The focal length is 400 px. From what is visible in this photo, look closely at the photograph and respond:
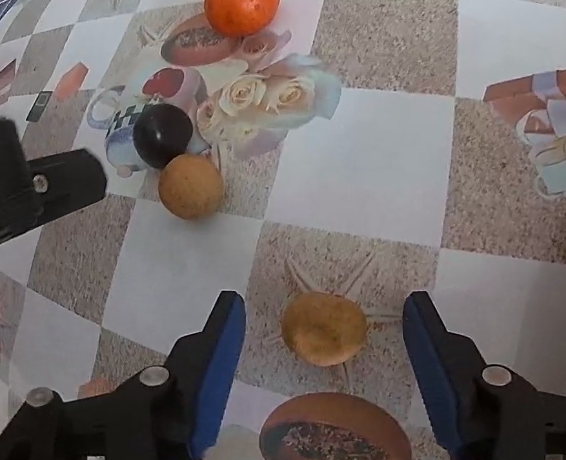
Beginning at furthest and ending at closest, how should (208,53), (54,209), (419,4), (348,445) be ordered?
(208,53), (419,4), (348,445), (54,209)

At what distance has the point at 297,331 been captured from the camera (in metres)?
0.11

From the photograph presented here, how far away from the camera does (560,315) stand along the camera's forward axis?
10.6 centimetres

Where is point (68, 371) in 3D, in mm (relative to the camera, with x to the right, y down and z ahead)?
(-103, 69, 160)

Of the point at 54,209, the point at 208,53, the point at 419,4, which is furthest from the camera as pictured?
the point at 208,53

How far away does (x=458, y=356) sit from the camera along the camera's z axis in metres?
0.08

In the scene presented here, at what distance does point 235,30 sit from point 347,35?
0.05 metres

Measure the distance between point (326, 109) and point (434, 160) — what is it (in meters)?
0.05

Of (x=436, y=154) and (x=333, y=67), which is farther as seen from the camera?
(x=333, y=67)

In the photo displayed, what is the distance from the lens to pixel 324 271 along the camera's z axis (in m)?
0.14

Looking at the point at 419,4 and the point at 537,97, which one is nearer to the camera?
the point at 537,97

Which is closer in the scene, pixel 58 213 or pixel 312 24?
pixel 58 213

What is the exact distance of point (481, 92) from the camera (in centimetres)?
13.3

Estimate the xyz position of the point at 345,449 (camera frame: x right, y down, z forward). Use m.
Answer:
(0.019, 0.074, 0.118)

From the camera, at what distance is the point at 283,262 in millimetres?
142

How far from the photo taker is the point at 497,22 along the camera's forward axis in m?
0.14

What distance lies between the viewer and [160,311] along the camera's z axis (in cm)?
15.3

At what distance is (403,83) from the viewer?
0.15m

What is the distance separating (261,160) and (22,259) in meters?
0.15

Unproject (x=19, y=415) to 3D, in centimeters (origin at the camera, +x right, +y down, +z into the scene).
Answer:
(-5.7, 4.0, 6.4)

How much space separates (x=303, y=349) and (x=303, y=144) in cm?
7.9

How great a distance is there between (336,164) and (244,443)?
0.11 m

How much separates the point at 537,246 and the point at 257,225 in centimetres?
10.2
